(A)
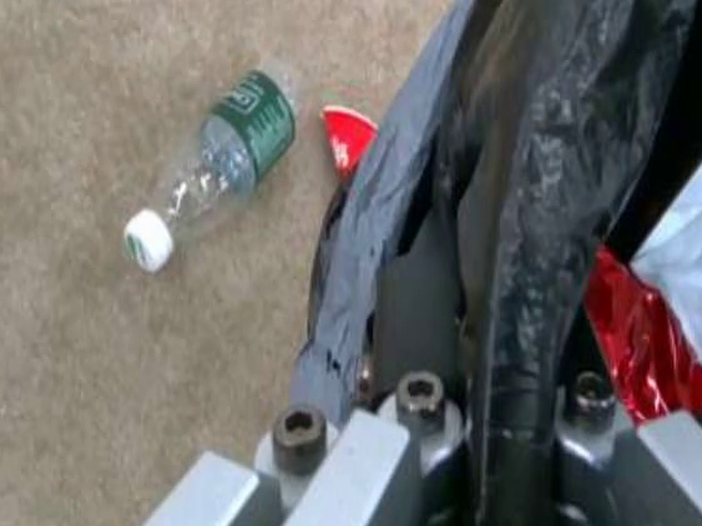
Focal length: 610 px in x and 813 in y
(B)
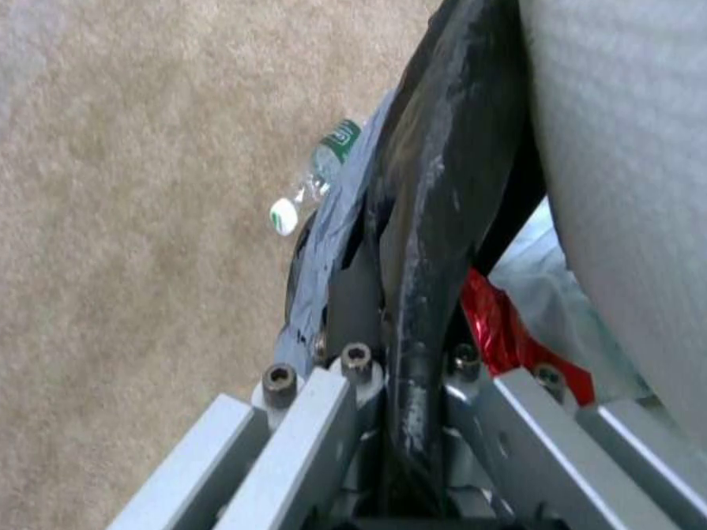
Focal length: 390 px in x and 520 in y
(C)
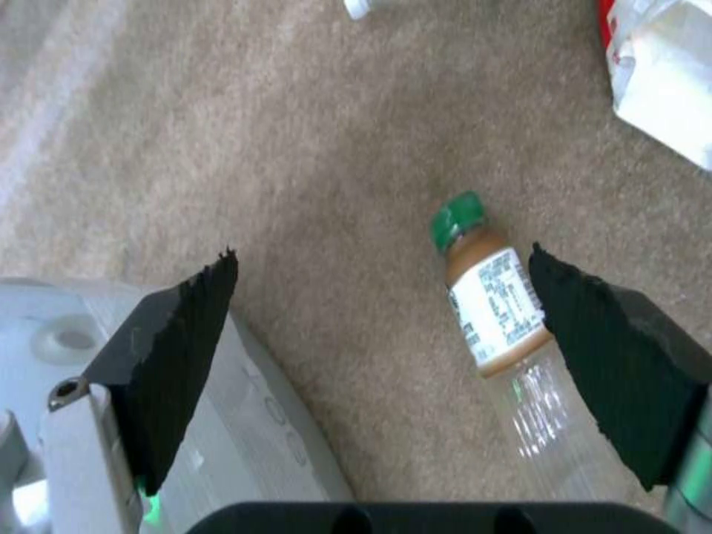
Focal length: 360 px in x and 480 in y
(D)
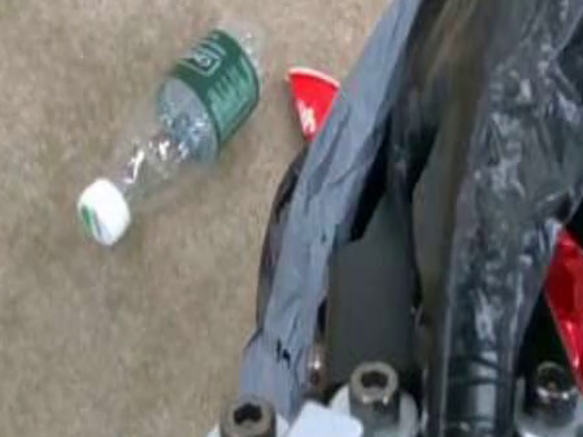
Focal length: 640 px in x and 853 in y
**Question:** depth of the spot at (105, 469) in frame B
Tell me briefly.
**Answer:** 14.0 in from the camera.

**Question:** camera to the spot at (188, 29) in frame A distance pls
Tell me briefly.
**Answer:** About 22.3 in.

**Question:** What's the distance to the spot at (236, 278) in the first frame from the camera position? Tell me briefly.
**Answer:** Estimated at 20.2 in.

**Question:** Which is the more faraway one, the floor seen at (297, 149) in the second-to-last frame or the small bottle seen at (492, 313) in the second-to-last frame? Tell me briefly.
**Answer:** The farther one is the floor.

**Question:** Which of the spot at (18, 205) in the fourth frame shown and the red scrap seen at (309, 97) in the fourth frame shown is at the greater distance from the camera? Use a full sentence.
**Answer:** The red scrap seen at (309, 97) in the fourth frame shown is further away.

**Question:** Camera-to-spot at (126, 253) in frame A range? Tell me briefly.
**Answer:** I'd say 18.8 in.

